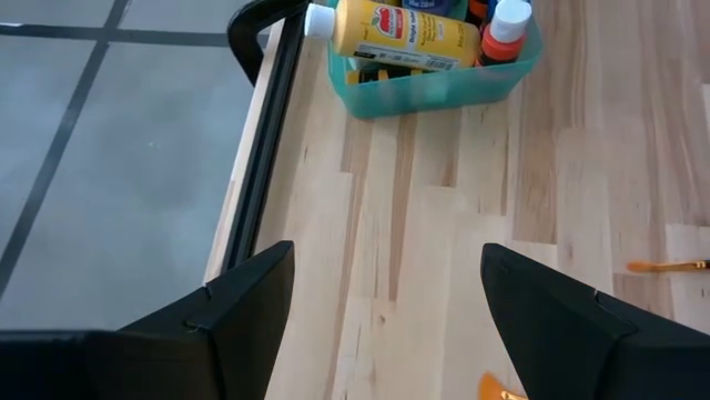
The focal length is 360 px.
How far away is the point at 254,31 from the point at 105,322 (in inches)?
49.58

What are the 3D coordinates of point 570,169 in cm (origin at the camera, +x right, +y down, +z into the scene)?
(20.0, -3.2, 33.4)

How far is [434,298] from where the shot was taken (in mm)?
313

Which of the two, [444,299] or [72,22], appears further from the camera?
[72,22]

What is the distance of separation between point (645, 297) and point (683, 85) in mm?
215

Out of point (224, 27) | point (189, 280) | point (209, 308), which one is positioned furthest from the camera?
point (224, 27)

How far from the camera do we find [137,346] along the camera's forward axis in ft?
0.140

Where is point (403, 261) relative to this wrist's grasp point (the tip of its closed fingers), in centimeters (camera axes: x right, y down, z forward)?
(3.2, 3.4, 21.7)

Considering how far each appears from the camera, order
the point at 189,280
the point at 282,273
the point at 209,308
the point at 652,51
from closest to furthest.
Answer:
the point at 209,308 < the point at 282,273 < the point at 652,51 < the point at 189,280

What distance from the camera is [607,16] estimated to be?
0.381 metres

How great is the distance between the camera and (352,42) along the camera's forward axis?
310mm

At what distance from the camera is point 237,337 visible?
0.227 ft

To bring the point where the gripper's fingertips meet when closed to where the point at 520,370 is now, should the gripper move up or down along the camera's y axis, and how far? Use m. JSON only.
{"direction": "down", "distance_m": 0.022}

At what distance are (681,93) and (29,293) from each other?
1.818m

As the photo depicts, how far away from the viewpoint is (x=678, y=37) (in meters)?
0.363

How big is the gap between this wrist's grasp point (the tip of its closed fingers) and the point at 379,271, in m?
0.221

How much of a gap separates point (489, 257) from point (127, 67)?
6.220 feet

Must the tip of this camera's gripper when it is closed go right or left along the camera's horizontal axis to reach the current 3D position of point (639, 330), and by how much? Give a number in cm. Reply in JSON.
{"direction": "right", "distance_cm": 3.7}

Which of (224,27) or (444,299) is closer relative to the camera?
(444,299)

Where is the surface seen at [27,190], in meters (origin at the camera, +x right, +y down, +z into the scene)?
(-1.320, -0.050, 1.422)

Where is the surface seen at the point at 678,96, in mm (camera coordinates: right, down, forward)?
(310, -103, 343)

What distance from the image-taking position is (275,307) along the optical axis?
89mm

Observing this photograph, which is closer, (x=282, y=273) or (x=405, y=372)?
(x=282, y=273)

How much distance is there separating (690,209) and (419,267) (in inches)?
9.48

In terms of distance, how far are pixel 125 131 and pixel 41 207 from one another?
42.8cm

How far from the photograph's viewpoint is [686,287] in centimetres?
29.2

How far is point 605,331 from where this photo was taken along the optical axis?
0.060 metres
